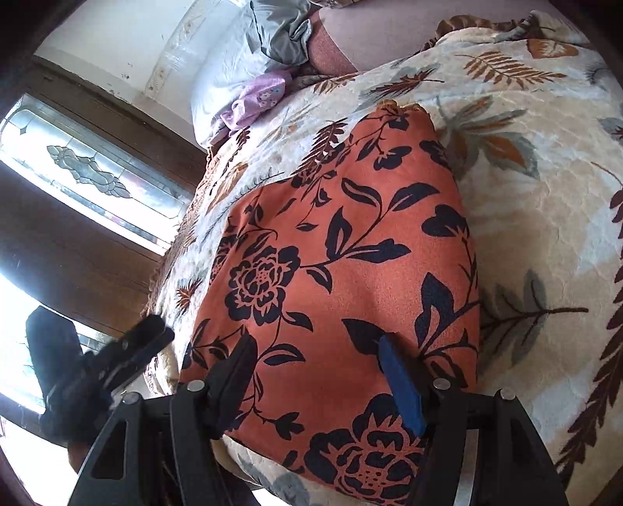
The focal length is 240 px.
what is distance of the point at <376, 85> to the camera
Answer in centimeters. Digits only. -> 31.4
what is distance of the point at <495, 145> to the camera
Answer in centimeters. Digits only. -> 14.7
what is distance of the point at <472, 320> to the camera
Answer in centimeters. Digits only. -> 9.1
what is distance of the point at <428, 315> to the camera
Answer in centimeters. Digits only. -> 10.1
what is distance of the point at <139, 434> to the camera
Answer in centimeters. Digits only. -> 4.6
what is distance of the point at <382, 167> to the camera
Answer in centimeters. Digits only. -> 15.3
